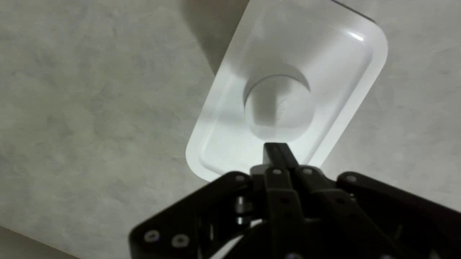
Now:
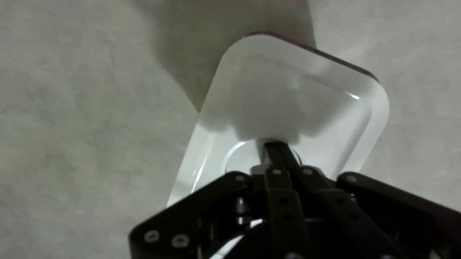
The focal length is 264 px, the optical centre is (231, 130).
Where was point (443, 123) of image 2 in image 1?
[401, 111]
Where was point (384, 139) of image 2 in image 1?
[350, 123]
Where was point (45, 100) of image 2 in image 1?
[51, 65]
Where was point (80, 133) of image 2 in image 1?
[81, 99]
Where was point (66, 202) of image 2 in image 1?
[62, 163]
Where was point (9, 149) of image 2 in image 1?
[14, 109]
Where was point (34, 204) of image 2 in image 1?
[33, 163]
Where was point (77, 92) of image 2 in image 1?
[81, 60]
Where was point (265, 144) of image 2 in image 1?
moved
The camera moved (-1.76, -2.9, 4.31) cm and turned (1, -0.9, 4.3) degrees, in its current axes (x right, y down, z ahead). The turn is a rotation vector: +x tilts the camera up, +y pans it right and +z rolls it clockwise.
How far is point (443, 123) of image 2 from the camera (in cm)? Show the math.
Same point in image 1: (401, 111)
Lens distortion: small
With the camera's turn undone = (401, 111) rotated by (-1, 0.9, -4.3) degrees = (405, 102)
Disparity in x = 405 - 443 = -38 px
Pixels from centre = 405 - 231 = 174 px
Depth = (focal length × move right - pixels from centre × move ahead) / disparity = (264 × (-1.76) - 174 × 4.31) / (-38) = (-464.64 - 749.94) / (-38) = -1214.58 / (-38) = 32.0 cm
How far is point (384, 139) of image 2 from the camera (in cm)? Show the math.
Same point in image 1: (350, 123)
Lens distortion: small
With the camera's turn undone = (350, 123) rotated by (-1, 0.9, -4.3) degrees = (354, 118)
Disparity in x = 354 - 384 = -30 px
Pixels from centre = 354 - 231 = 123 px
Depth = (focal length × move right - pixels from centre × move ahead) / disparity = (264 × (-1.76) - 123 × 4.31) / (-30) = (-464.64 - 530.13) / (-30) = -994.77 / (-30) = 33.2 cm
